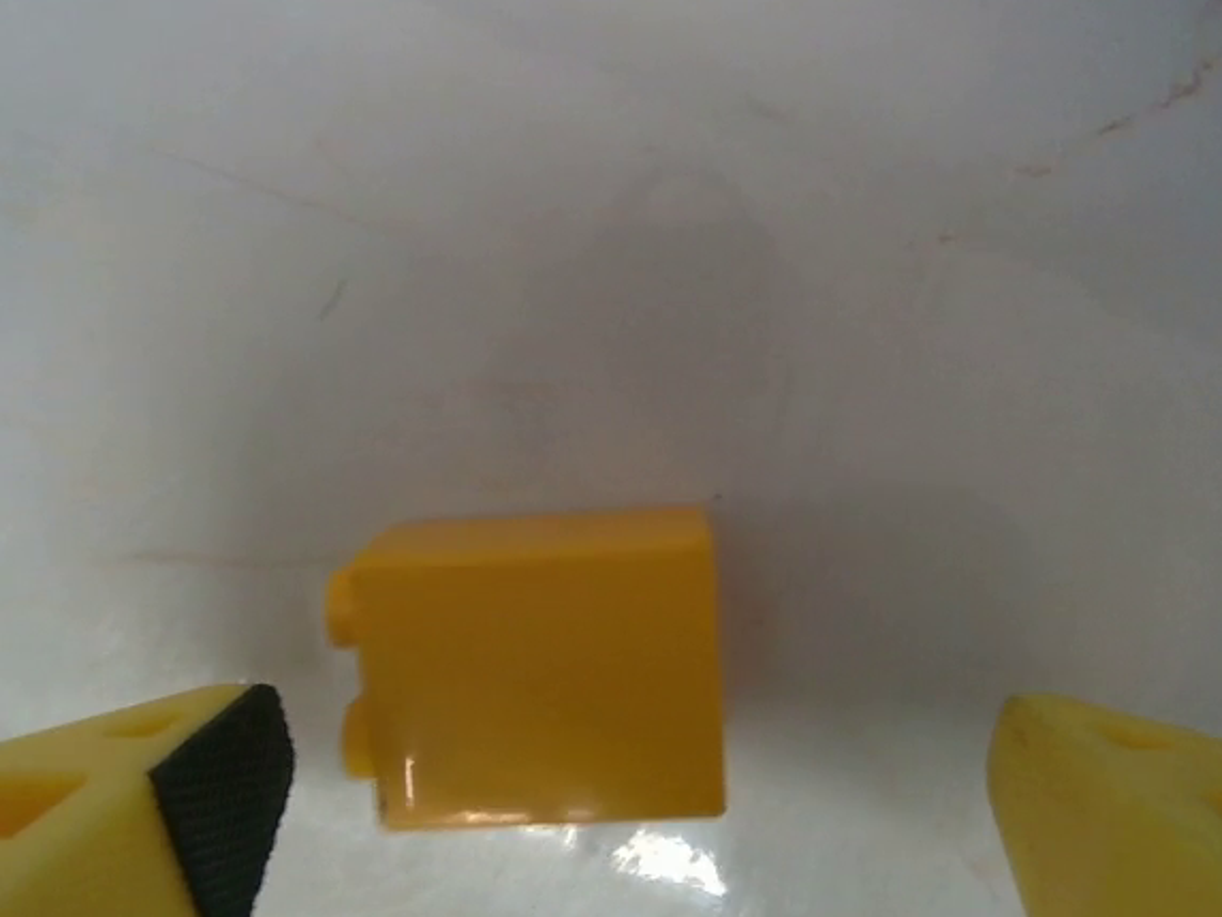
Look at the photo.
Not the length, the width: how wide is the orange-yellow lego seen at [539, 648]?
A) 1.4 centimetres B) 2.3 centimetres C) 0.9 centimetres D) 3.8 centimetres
D) 3.8 centimetres

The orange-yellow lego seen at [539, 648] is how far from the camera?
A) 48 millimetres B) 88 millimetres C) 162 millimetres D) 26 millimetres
B) 88 millimetres

